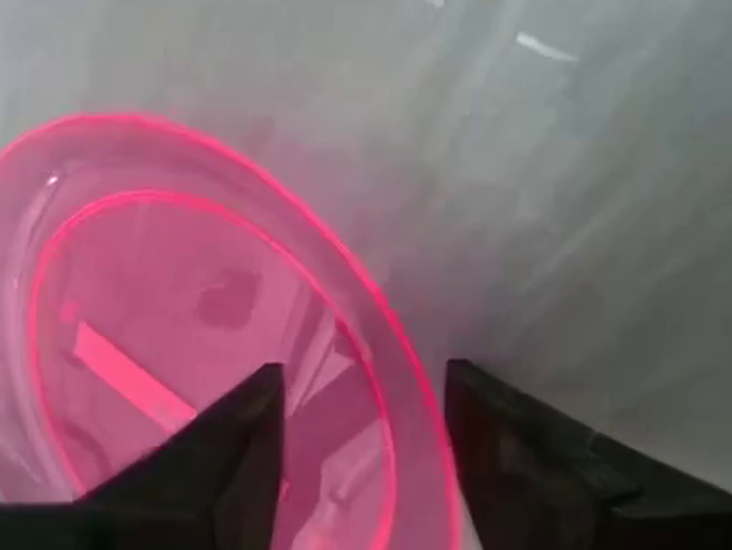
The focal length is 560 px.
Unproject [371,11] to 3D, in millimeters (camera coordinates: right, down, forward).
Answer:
(1, -48, 104)

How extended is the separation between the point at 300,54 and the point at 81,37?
0.062 metres

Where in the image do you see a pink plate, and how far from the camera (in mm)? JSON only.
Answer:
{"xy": [152, 323], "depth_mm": 143}

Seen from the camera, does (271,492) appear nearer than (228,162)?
Yes

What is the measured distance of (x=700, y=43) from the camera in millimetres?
87

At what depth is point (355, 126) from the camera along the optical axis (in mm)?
110

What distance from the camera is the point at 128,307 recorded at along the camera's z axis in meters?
0.145

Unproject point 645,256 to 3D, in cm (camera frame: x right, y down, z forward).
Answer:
(4.6, -0.3, 9.7)

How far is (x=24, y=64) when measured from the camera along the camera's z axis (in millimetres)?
142

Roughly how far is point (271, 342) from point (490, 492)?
0.202 ft

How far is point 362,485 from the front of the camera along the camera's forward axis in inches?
5.04

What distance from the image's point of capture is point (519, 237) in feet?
0.342

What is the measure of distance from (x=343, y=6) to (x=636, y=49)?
0.166 ft

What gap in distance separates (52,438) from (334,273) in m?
0.131

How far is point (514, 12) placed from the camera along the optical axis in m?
0.095

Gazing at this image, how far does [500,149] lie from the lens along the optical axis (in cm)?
10.2

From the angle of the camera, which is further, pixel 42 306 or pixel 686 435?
pixel 42 306

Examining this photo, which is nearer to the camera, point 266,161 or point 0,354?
point 266,161
